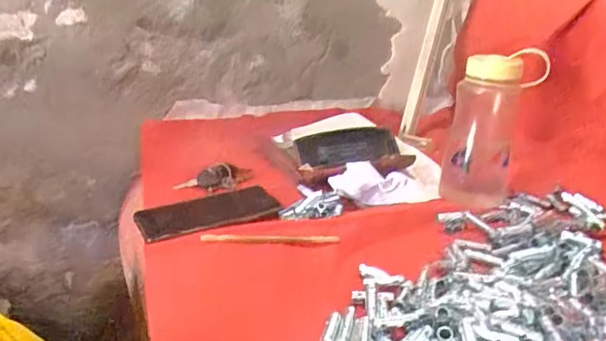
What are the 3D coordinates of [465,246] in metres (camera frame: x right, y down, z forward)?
(0.179, 0.084, 0.553)

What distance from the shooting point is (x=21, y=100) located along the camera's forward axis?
0.727 metres

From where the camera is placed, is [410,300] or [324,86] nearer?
[410,300]

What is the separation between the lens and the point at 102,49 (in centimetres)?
79.5

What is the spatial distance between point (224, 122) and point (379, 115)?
1.025ft

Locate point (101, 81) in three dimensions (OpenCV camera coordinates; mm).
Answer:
(-308, -136, 765)

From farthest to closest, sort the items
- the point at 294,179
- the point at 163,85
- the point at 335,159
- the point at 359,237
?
1. the point at 163,85
2. the point at 335,159
3. the point at 294,179
4. the point at 359,237

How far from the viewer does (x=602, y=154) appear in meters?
0.687

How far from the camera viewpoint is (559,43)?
2.465 ft

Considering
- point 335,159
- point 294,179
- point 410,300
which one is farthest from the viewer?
point 335,159

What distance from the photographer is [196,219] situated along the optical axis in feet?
2.007

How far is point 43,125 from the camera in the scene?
0.755 m

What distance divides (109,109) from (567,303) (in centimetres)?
67.2

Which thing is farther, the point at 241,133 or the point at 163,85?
the point at 163,85

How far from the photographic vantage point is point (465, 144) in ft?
2.109

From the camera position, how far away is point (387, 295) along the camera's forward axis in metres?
0.464

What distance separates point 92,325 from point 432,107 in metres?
0.758

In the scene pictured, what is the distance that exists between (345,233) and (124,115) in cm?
44.5

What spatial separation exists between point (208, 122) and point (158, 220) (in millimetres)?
244

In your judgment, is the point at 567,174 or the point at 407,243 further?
the point at 567,174

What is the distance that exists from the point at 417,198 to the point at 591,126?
0.283 metres

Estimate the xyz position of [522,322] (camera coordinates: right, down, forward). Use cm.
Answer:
(16.5, 11.4, 37.6)

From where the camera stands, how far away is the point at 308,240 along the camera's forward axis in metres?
0.534
